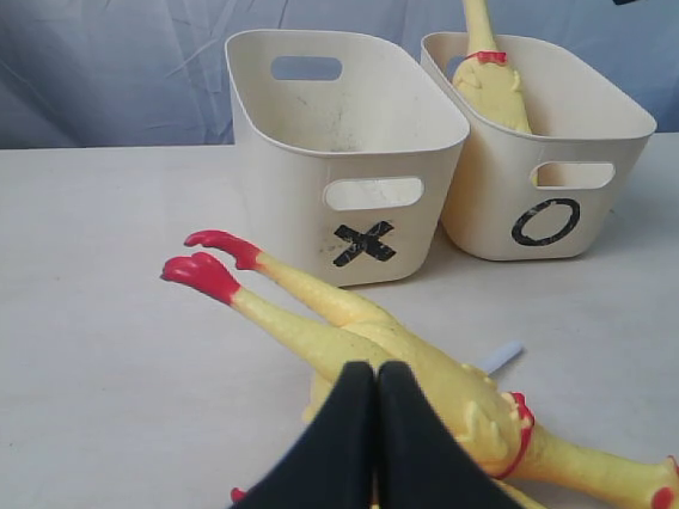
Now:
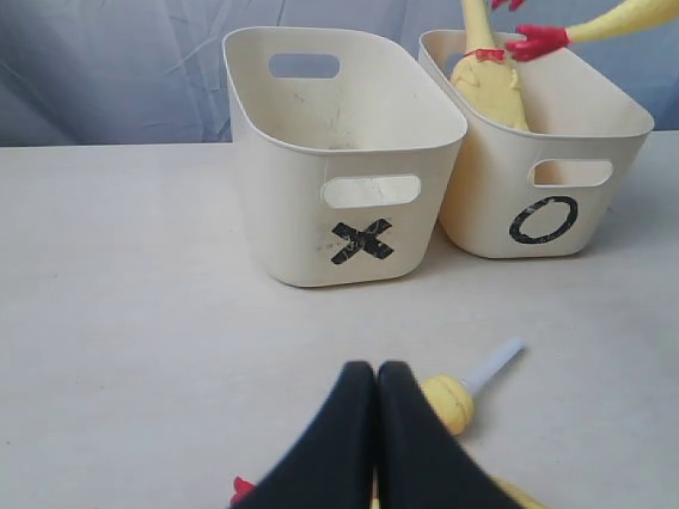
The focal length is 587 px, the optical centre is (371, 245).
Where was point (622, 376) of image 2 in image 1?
[624, 379]
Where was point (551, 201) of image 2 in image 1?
[553, 203]
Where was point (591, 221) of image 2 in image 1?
[593, 223]
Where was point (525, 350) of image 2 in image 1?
[523, 352]
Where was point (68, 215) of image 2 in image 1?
[70, 217]
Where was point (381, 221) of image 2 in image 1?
[383, 223]
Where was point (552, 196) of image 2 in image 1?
[554, 198]
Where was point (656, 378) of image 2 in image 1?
[659, 380]
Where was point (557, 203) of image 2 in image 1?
[559, 205]
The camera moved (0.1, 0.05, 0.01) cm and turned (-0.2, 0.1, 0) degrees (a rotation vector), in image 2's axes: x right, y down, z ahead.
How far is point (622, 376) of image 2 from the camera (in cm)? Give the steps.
Same point in image 1: (624, 379)
Lens distortion: small
Without the rotation = (624, 379) rotated by (0.2, -0.1, 0) degrees = (623, 377)
Shift in x = 623 - 622 = 1 px, too small to triangulate
Estimated depth ~ 48.6 cm
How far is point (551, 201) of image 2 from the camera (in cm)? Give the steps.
Same point in image 1: (553, 203)
Lens distortion: small
Without the rotation = (553, 203) rotated by (0.2, -0.1, 0) degrees = (552, 201)
Shift in x = 552 - 551 = 1 px, too small to triangulate
Estimated depth ~ 53.7 cm
